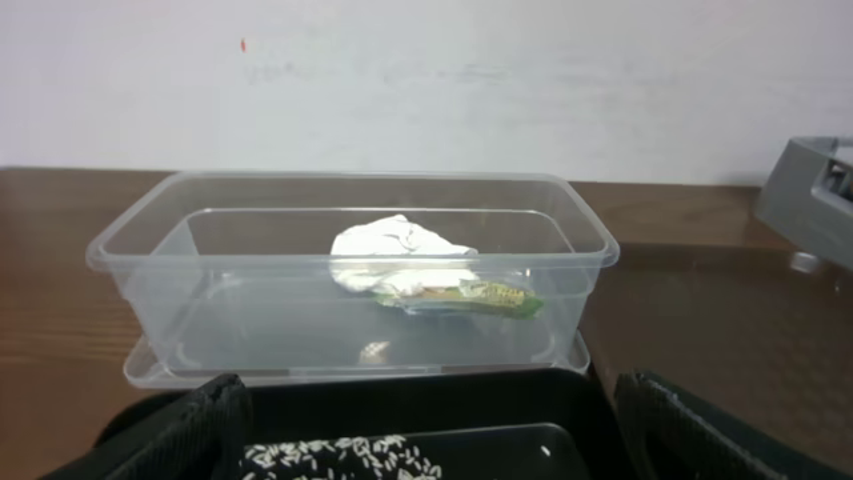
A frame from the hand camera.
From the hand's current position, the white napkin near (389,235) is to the left.
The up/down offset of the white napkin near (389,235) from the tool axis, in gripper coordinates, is 82 millimetres down.
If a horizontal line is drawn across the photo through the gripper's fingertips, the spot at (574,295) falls above it.
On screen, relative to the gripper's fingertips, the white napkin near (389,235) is higher.
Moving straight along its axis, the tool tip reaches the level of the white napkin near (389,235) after 254 millimetres.
